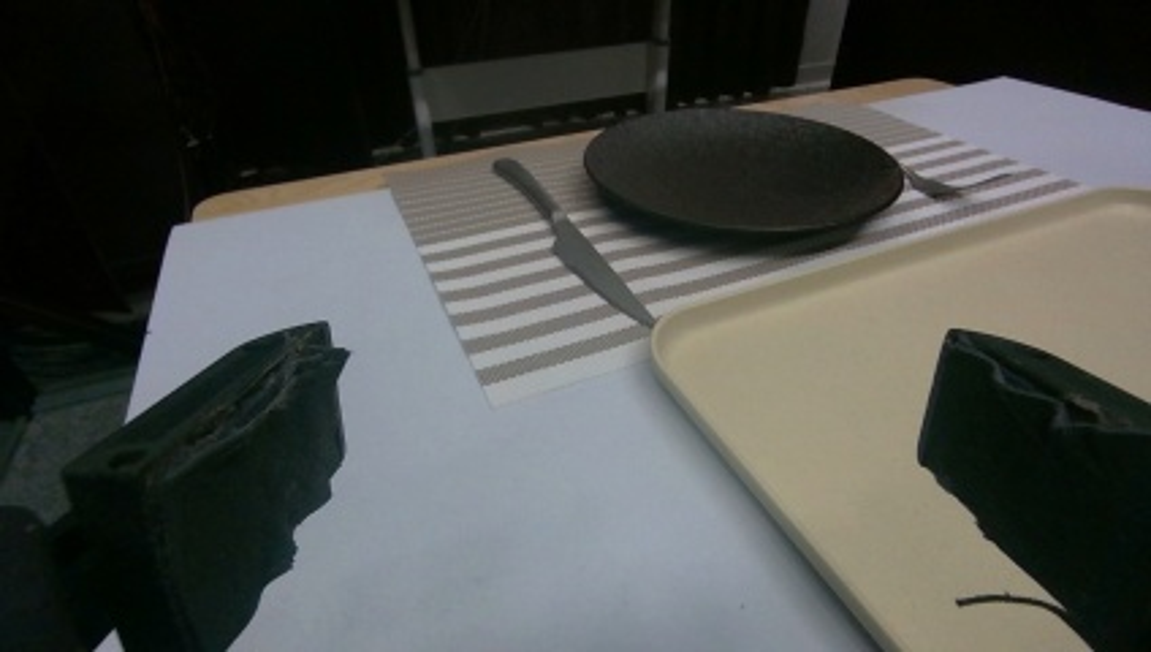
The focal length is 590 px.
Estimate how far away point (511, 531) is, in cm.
20.2
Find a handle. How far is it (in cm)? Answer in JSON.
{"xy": [514, 172], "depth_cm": 43.3}
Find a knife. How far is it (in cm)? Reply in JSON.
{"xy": [574, 248], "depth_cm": 34.8}
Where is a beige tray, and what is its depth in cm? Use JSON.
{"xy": [796, 359], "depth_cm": 26.5}
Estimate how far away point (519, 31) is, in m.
1.74
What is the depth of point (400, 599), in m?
0.18
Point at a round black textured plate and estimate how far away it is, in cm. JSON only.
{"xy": [718, 169], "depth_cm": 42.2}
